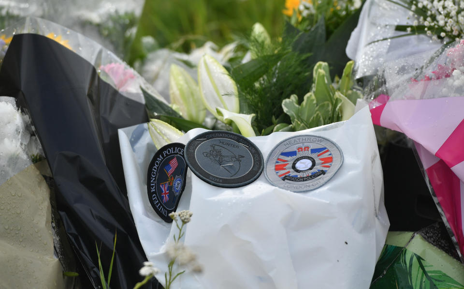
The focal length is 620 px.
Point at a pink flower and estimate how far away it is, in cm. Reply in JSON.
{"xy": [120, 76], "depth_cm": 81.4}
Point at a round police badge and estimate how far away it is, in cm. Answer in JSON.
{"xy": [224, 159], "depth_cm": 67.0}
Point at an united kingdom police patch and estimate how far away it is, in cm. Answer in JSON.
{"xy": [166, 179], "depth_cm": 68.3}
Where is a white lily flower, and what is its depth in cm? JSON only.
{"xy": [217, 86], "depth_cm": 78.6}
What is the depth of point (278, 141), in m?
0.687
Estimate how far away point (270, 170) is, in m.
0.662
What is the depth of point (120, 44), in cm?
106.9
